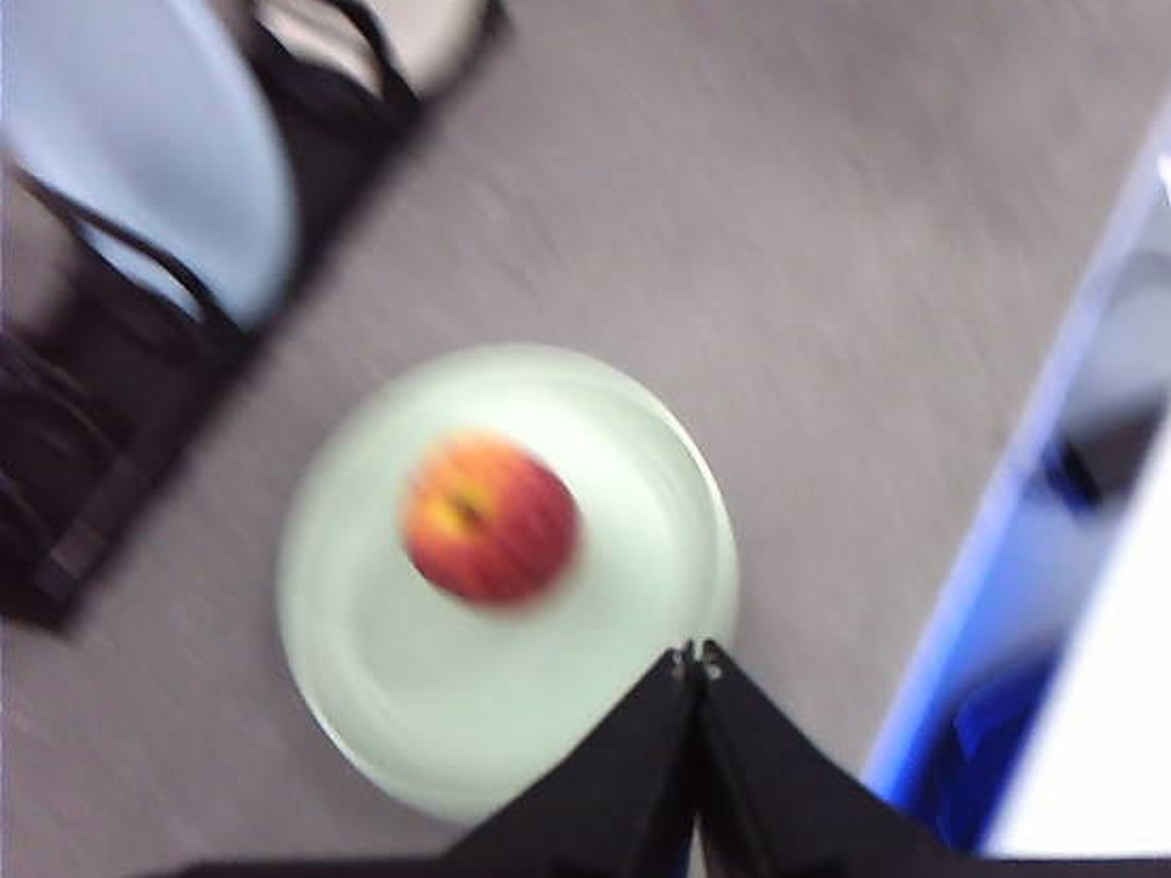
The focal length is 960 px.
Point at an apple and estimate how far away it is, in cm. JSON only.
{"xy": [491, 520], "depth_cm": 38.6}
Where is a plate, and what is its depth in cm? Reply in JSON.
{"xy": [427, 692], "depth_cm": 42.7}
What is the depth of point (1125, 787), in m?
0.402
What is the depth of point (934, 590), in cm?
42.0
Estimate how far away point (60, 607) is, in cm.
45.3
